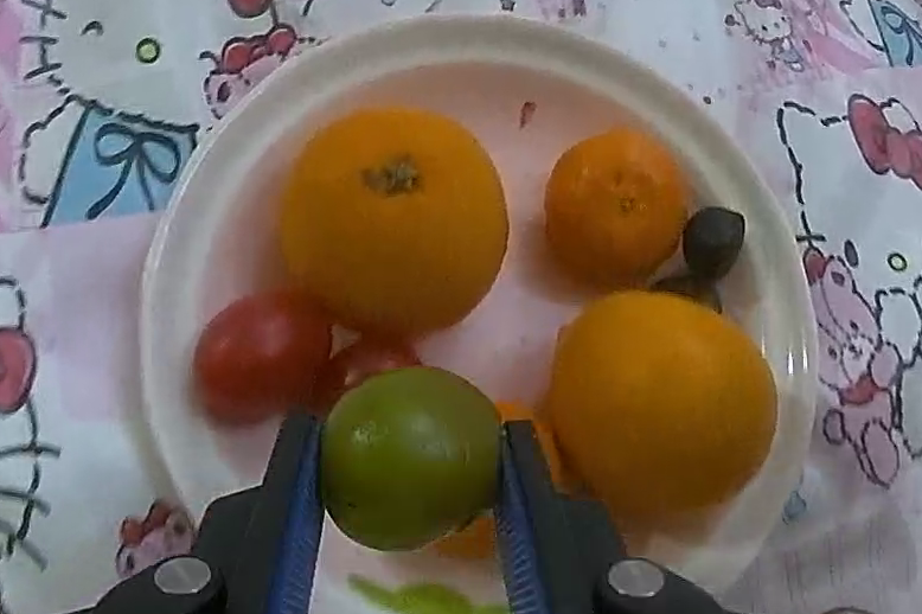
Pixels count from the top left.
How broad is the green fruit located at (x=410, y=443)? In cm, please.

Close to 2.7 centimeters.

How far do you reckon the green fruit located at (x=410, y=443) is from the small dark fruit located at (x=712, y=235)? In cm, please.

approx 14.2 centimeters

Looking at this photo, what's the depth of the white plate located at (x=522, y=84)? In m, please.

Looks like 0.233 meters.

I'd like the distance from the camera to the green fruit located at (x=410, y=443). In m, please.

Looks like 0.106 meters.

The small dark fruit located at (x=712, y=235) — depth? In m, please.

It's roughly 0.208 meters from the lens.

